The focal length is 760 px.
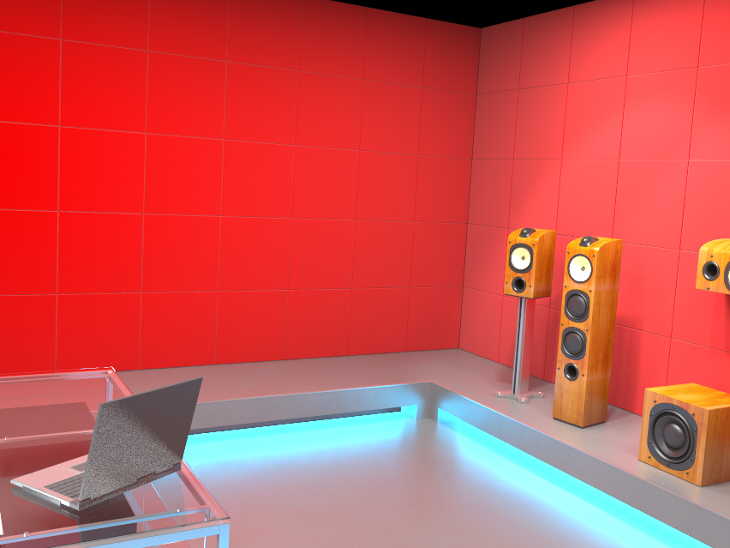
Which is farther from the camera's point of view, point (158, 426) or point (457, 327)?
point (457, 327)

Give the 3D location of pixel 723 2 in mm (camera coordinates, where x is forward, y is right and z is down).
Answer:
(3967, 1890, -1431)

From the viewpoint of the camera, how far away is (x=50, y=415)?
8.39 feet

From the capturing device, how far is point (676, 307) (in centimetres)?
425

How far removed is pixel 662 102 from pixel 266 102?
2475mm

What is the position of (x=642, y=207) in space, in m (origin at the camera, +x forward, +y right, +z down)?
(4.46, 1.63, -0.39)

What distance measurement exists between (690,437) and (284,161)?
10.00ft

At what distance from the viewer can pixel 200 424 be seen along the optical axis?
429 centimetres

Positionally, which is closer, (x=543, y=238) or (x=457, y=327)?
(x=543, y=238)

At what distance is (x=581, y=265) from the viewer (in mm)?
4169

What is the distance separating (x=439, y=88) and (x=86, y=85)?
2.52 m

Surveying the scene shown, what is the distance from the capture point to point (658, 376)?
172 inches

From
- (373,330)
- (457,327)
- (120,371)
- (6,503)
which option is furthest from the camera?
(457,327)

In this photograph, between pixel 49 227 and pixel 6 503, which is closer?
pixel 6 503

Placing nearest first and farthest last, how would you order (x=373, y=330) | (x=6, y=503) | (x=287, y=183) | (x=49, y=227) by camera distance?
1. (x=6, y=503)
2. (x=49, y=227)
3. (x=287, y=183)
4. (x=373, y=330)

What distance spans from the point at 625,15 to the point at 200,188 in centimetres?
284

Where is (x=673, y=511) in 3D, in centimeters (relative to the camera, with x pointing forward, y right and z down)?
(334, 135, 104)

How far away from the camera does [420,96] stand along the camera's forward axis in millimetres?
5610

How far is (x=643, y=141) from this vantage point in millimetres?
4443

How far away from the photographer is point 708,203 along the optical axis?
13.3 ft

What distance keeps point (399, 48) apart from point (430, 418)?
2.63 meters

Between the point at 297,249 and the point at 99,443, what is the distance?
11.6 feet

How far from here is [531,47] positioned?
5287 mm
